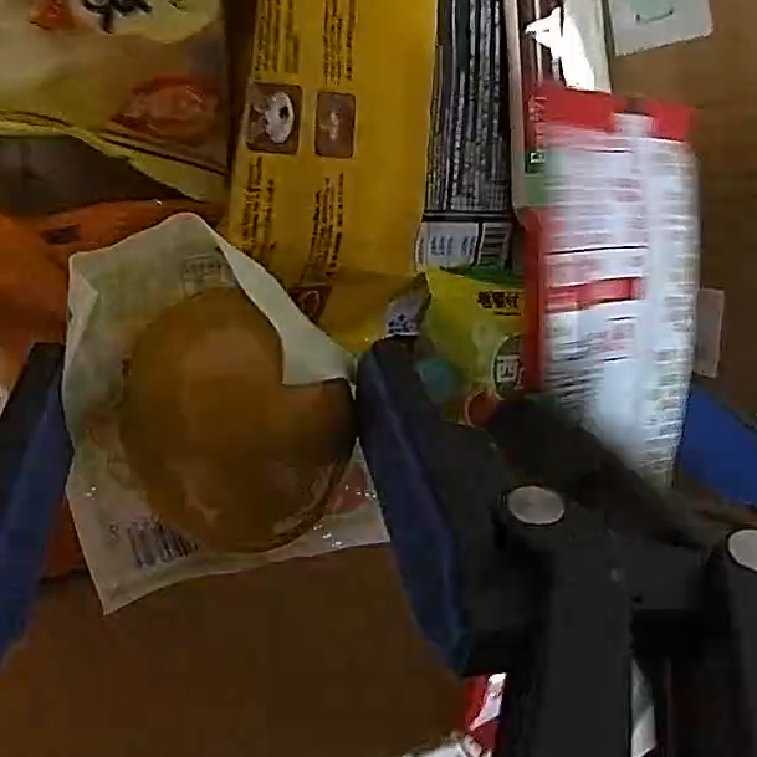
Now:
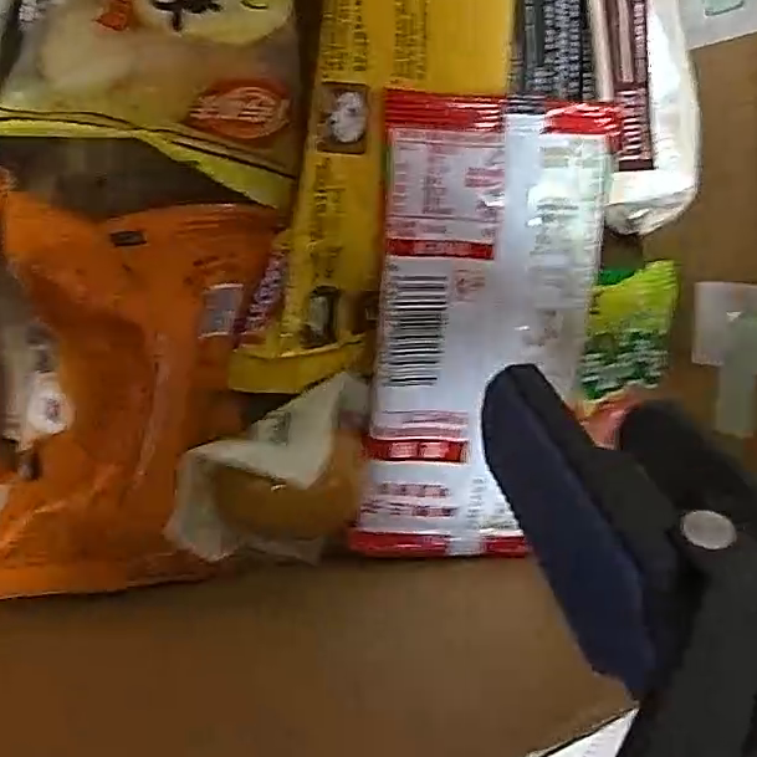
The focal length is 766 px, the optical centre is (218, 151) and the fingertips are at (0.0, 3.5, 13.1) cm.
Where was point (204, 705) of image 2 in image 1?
[137, 689]
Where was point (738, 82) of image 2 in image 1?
[664, 89]
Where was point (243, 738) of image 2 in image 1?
[172, 722]
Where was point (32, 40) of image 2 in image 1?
out of view
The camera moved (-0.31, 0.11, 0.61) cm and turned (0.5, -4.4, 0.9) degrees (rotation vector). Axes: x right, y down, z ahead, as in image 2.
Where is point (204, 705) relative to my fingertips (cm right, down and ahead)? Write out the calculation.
In image 1: (137, 689)
Lens distortion: too large to triangulate
Estimated depth ≈ 13.2 cm
Right of the camera ≈ -0.3 cm
Down from the camera ≈ 11.8 cm
Offset = (right, down, depth) - fingertips = (-0.3, 11.8, 13.2) - (0.0, 3.5, 13.1) = (-0.3, 8.3, 0.1) cm
Would the fingertips close on that exact spot? no
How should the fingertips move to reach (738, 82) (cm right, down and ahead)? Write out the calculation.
In image 1: (664, 89)
Lens distortion: too large to triangulate
Estimated depth ≈ 20.9 cm
Right of the camera ≈ 17.1 cm
Down from the camera ≈ -2.3 cm
Offset = (right, down, depth) - fingertips = (17.1, -2.3, 20.9) - (0.0, 3.5, 13.1) = (17.1, -5.8, 7.8) cm
Would the fingertips close on that exact spot? no
